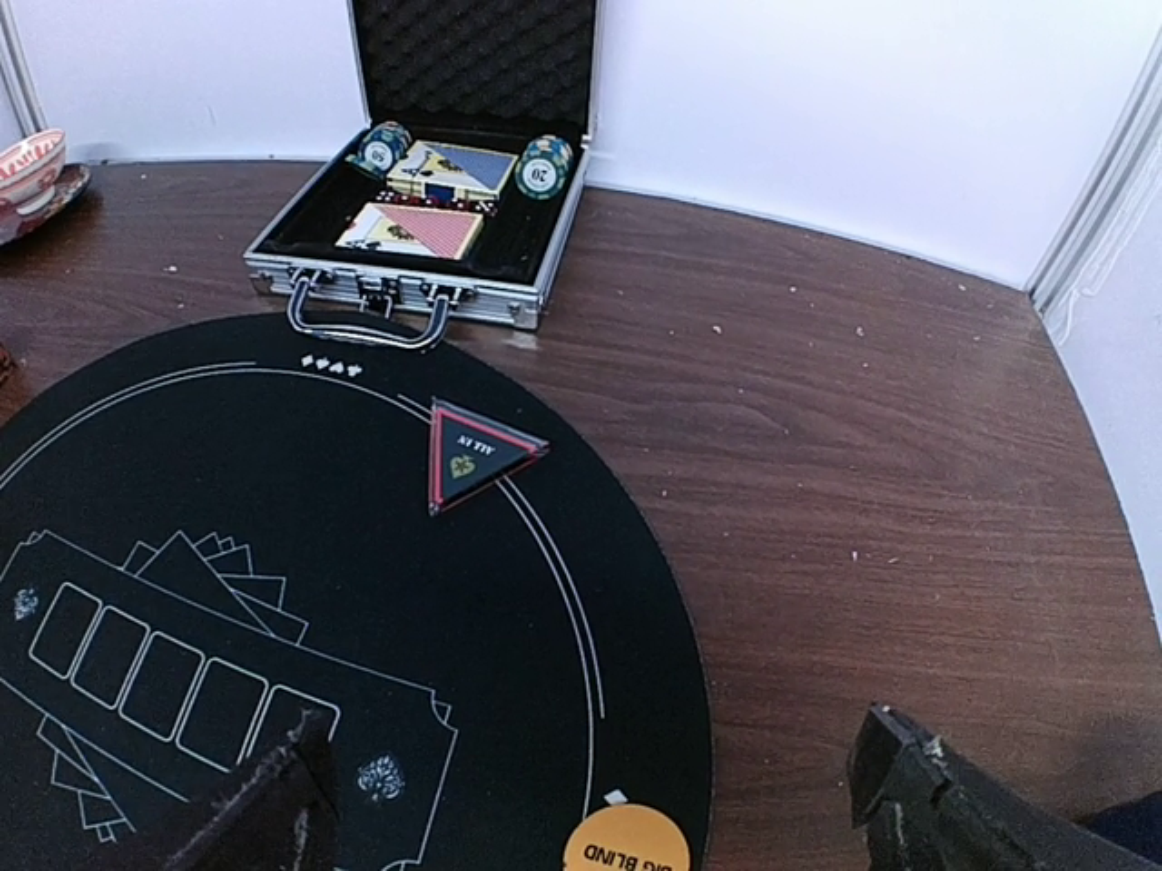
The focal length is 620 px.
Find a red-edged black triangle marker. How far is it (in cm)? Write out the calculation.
Location: (474, 449)
Edges: (429, 457), (538, 457)
Apparent size = 538 − 429 = 109 px
True size ≈ 5.5 cm
Distance = focal length × true size / apparent size = 620 × 5.5 / 109 = 31.3 cm
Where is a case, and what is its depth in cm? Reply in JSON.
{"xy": [478, 73], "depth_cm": 43.9}
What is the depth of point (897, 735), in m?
0.079
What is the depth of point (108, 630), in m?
0.225
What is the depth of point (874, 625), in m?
0.273
